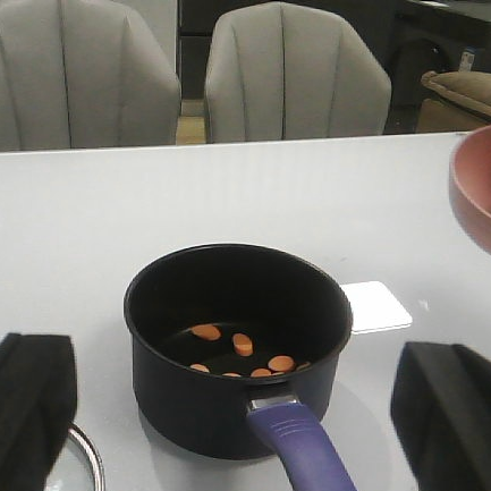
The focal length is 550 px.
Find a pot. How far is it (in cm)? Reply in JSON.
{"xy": [257, 291], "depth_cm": 49.6}
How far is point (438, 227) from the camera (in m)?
0.74
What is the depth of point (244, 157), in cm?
90.9
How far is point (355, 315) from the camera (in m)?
0.55
